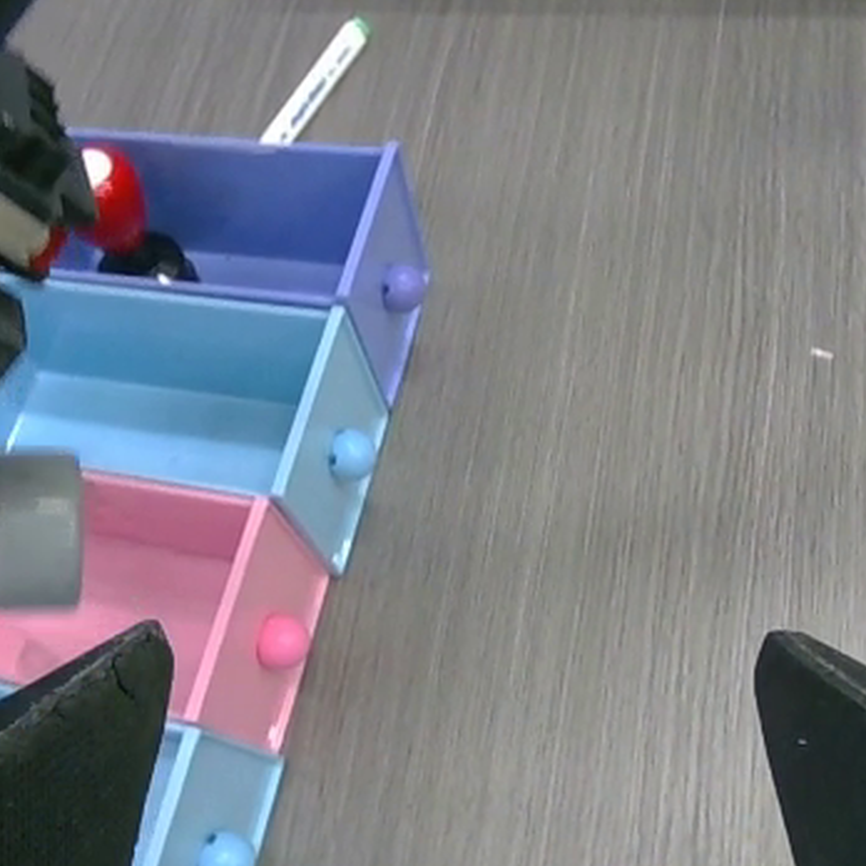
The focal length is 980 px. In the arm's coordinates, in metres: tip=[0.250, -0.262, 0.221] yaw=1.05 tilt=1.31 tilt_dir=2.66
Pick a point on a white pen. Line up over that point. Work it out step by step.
White pen: pixel (352, 38)
Where the gripper would land: (575, 829)
Error right in the picture ≈ -0.096 m
Error up in the picture ≈ 0.388 m
Picture right, in the arm's axes = (cos(yaw), sin(yaw)) = (cos(1.05), sin(1.05)) = (0.498, 0.867)
Picture up, in the arm's axes = (-sin(yaw), cos(yaw)) = (-0.867, 0.498)
Move = error right × picture right + error up × picture up = -0.096 × (0.498, 0.867) + 0.388 × (-0.867, 0.498) = (-0.384, 0.110) m
New position = tip + move = (0.250, -0.262) + (-0.384, 0.110) = (-0.134, -0.152) m
Length of the move = √((-0.384)² + 0.110²) = 0.399 m
Already lined up (within 0.02 m)? 0.399 ≥ 0.02, so no
